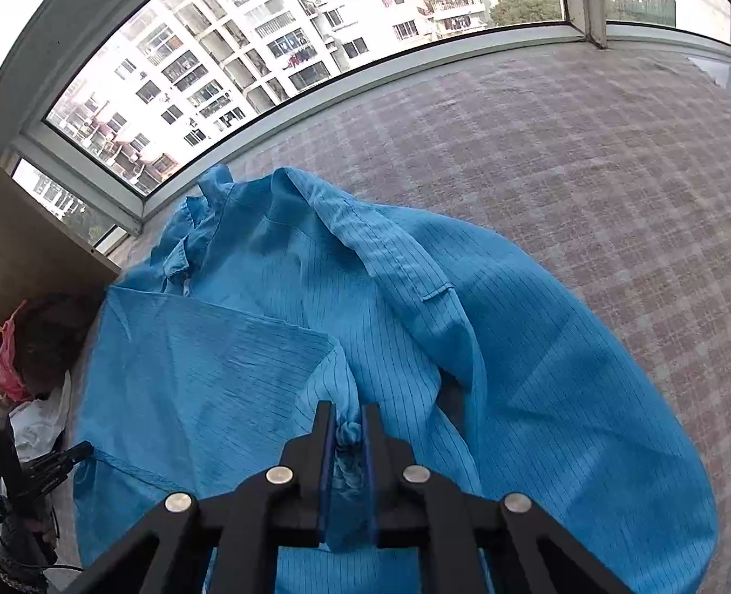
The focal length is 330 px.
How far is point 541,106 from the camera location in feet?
1.014

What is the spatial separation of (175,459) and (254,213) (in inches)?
11.07

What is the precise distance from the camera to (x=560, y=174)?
0.265 meters

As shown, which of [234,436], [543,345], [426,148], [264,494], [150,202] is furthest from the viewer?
[150,202]

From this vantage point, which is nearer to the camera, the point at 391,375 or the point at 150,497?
the point at 391,375

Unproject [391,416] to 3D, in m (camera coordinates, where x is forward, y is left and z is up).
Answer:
(0.174, -0.015, -0.065)

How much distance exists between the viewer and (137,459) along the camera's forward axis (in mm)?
288

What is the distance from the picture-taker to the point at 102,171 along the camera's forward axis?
1.406ft

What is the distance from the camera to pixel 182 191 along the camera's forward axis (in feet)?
1.641

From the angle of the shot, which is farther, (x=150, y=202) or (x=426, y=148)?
(x=150, y=202)

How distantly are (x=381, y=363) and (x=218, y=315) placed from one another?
0.199m

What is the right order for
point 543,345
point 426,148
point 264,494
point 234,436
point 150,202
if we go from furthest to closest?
point 150,202, point 426,148, point 234,436, point 543,345, point 264,494

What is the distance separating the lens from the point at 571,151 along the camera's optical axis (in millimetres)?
270

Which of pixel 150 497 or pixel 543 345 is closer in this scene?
pixel 543 345

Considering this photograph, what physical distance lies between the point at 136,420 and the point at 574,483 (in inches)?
17.53

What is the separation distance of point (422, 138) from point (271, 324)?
26.1 cm

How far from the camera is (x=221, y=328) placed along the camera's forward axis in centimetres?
30.8

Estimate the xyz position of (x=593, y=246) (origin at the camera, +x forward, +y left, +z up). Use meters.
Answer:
(0.227, -0.189, 0.046)

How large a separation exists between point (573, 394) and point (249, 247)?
333 mm

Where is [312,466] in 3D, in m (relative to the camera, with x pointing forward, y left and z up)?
(0.082, 0.014, -0.047)

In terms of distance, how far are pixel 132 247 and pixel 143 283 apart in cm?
16.7

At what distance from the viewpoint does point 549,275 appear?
0.199 metres

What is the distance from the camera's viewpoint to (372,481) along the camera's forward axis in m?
0.076
